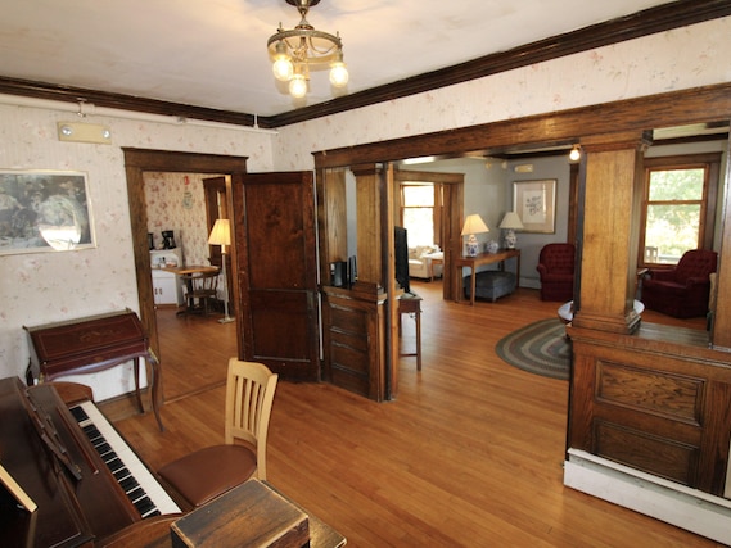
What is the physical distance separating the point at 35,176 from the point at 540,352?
4.84 meters

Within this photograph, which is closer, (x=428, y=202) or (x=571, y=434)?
(x=571, y=434)

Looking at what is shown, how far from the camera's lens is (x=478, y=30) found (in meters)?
2.24

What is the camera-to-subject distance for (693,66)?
1995 mm

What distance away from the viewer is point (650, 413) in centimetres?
225

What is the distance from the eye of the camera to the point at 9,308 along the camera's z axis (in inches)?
119

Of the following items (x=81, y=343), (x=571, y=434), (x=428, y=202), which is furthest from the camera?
(x=428, y=202)

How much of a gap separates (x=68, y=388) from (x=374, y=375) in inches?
84.5

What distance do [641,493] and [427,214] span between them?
24.7 ft

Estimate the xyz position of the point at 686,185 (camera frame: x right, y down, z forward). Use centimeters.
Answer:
(474, -131, 630)

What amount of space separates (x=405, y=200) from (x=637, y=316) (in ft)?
24.4

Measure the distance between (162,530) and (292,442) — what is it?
6.83 ft

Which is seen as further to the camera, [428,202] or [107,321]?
[428,202]

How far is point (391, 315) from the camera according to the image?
11.8 feet

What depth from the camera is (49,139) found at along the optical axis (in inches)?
122

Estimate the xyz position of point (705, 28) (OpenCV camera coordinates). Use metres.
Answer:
(1.55, -1.12, 1.95)

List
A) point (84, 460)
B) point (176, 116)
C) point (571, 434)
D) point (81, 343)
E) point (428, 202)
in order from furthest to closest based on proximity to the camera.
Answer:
point (428, 202) > point (176, 116) > point (81, 343) > point (571, 434) > point (84, 460)

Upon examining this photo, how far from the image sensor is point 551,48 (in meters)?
2.37

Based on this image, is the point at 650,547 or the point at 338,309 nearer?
the point at 650,547

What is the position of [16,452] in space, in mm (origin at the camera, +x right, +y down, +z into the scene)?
(-1229, 628, 1516)

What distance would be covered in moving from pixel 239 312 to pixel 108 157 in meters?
1.74

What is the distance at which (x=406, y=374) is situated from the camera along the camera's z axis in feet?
14.0

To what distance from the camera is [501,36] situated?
232 centimetres
